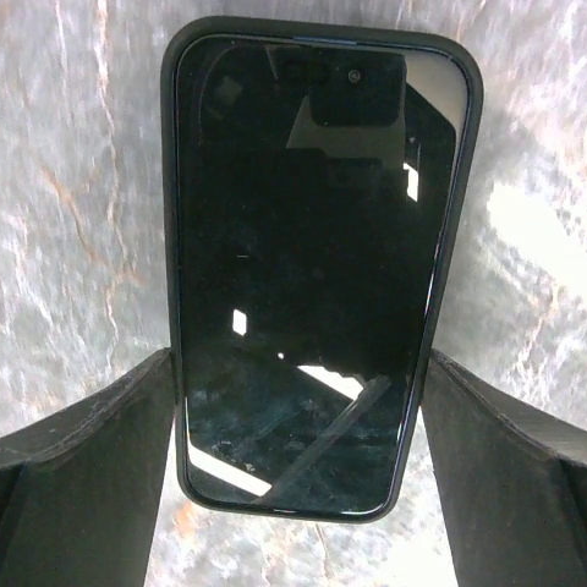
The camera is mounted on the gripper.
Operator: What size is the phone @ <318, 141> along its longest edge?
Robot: 14.6cm.
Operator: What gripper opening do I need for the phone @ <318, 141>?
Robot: 7.5cm.
